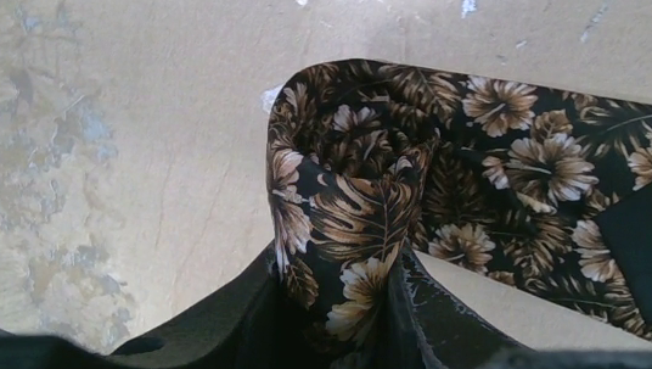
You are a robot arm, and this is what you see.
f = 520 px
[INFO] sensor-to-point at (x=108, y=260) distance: 11.5 inches
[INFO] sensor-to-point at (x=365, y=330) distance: 4.5 inches
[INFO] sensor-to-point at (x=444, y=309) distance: 3.6 inches
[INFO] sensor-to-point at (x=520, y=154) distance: 6.9 inches
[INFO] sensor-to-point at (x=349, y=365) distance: 4.5 inches
